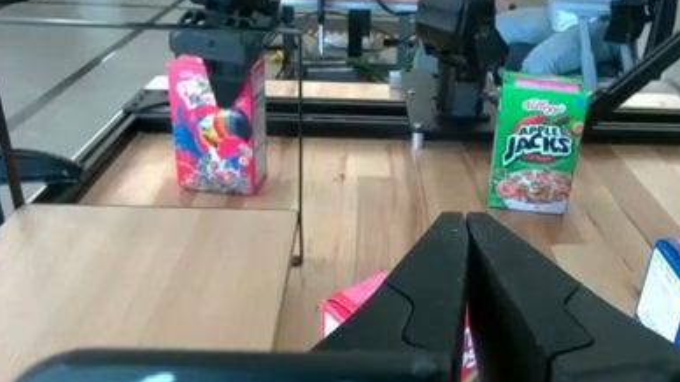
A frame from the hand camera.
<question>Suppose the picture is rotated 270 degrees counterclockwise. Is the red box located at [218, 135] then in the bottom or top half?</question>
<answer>top</answer>
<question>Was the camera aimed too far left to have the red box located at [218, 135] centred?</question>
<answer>no</answer>
